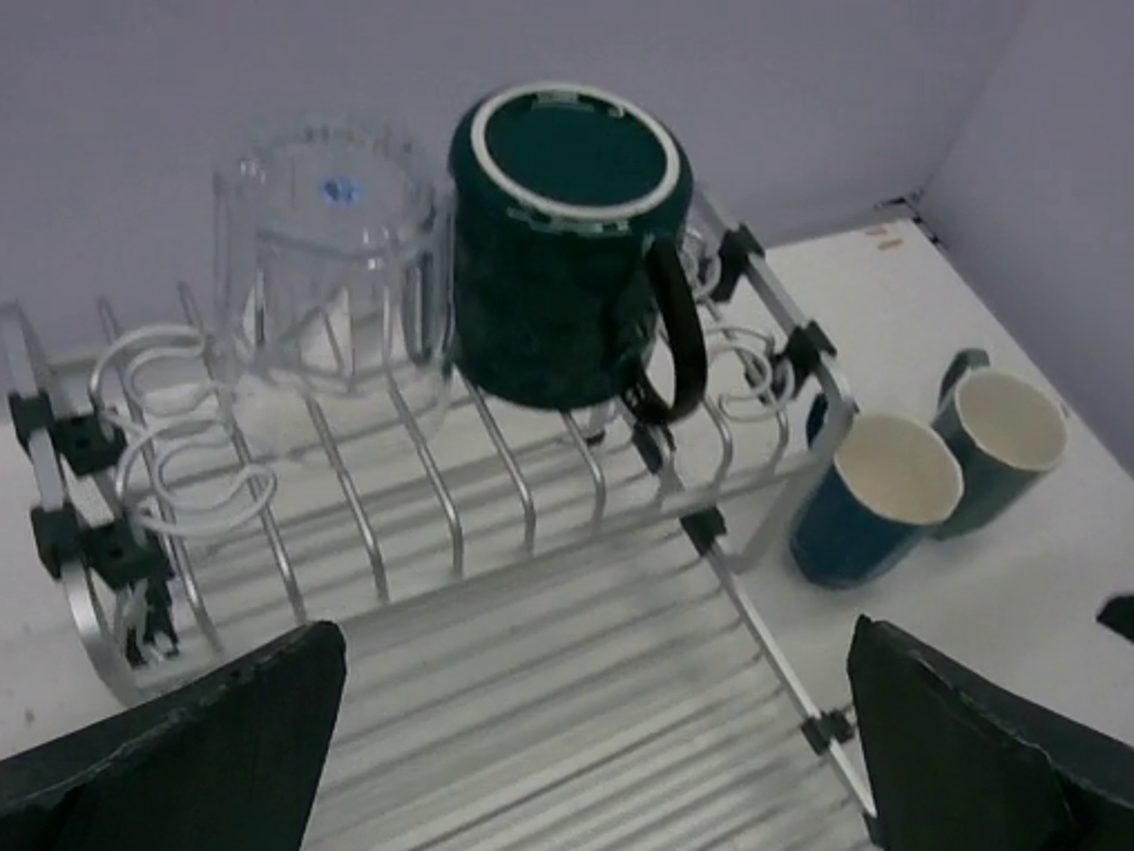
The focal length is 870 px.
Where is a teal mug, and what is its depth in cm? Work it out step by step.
Location: (570, 246)
Edges: (577, 88), (577, 409)
Apparent size = 409 − 88 = 321 px
Physical size ≈ 11.2 cm
Depth = focal length × physical size / apparent size = 870 × 11.2 / 321 = 30.4 cm
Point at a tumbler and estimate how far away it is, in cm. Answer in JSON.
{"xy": [333, 246], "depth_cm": 24.4}
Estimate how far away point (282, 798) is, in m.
0.127
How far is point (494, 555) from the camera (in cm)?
33.6
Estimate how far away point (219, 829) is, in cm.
10.8
